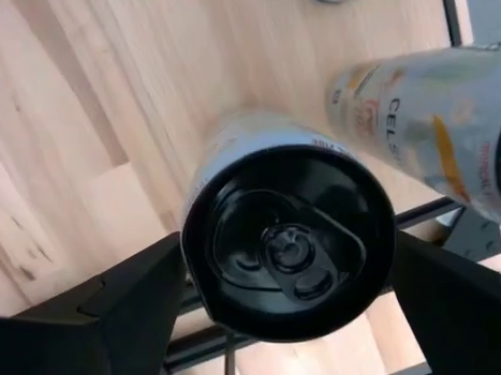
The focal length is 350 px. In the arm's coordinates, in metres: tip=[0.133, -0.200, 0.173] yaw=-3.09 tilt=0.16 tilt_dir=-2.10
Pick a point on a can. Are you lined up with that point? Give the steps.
Can: pixel (471, 114)
Where the gripper would land: (292, 241)
Gap right in the image ~ 0.047 m
Gap up in the image ~ 0.041 m
Image right, in the arm's axes = (cos(yaw), sin(yaw)) = (cos(-3.09), sin(-3.09)) = (-0.999, -0.052)
Image up, in the arm's axes = (-sin(yaw), cos(yaw)) = (0.052, -0.999)
Move = gap right * image right + gap up * image up = 0.047 * (-0.999, -0.052) + 0.041 * (0.052, -0.999) = (-0.045, -0.043) m
New position = tip + move = (0.133, -0.200) + (-0.045, -0.043) = (0.088, -0.243) m
Distance to move = sqrt((-0.045)**2 + (-0.043)**2) = 0.062 m
Lined up (within 0.02 m)? 0.062 >= 0.02, so no
